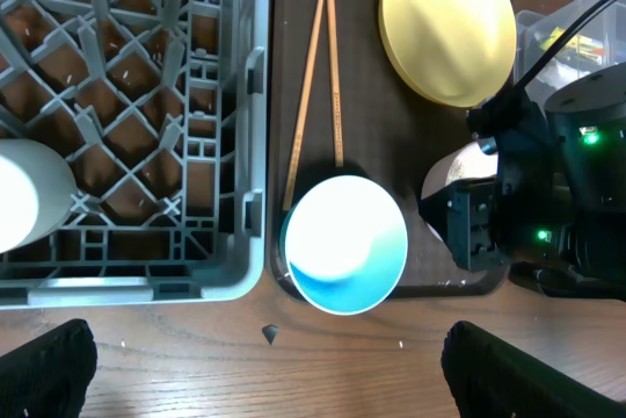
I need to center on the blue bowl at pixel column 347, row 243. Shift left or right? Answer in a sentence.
To bring the tool in line with the blue bowl at pixel column 347, row 243, nudge it right.
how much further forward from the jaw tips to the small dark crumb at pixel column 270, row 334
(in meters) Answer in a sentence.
For the fingertips to be even with the small dark crumb at pixel column 270, row 334, the arm must advance 0.19 meters.
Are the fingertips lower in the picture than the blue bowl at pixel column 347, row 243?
Yes.
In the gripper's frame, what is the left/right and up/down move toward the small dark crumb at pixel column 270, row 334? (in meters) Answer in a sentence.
The sideways and vertical offset from the gripper's axis to the small dark crumb at pixel column 270, row 334 is 0.01 meters to the right and 0.19 meters down.
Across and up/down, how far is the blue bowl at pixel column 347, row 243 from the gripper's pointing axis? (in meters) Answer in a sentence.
In the gripper's own frame, pointing the fingers straight at the blue bowl at pixel column 347, row 243 calls for a shift of 0.08 meters to the right and 0.12 meters down.
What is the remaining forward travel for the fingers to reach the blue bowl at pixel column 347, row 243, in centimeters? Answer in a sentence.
Ignoring sideways offset, the blue bowl at pixel column 347, row 243 is ahead of the fingertips along the approach axis by 24 centimeters.
